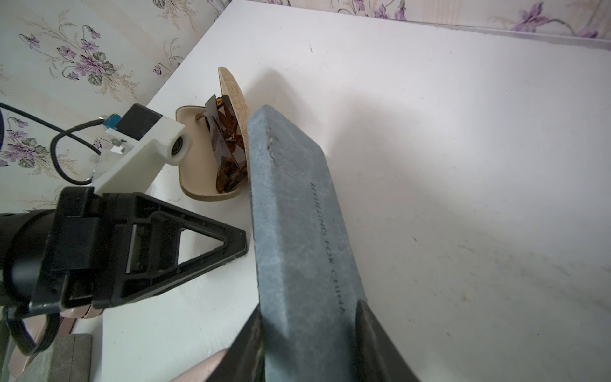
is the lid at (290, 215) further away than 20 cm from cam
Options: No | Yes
No
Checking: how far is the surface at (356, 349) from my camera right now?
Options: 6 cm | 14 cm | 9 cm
9 cm
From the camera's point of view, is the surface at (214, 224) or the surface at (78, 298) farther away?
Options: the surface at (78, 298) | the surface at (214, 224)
the surface at (214, 224)
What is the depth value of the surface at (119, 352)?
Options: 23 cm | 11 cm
23 cm
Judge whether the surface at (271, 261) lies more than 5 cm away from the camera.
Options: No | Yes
Yes
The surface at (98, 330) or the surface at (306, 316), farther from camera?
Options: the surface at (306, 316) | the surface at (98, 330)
the surface at (98, 330)
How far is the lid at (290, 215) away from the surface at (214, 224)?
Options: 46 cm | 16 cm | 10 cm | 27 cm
10 cm
